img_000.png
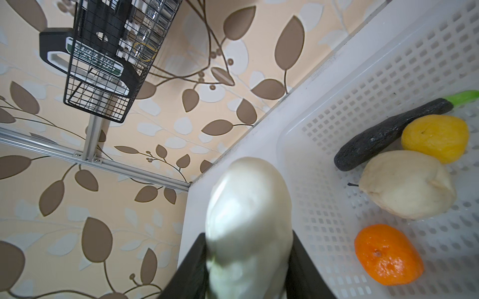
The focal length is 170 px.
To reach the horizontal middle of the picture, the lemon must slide left.
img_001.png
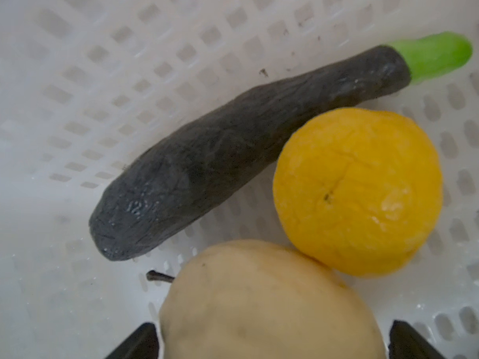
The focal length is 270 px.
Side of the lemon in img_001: right.
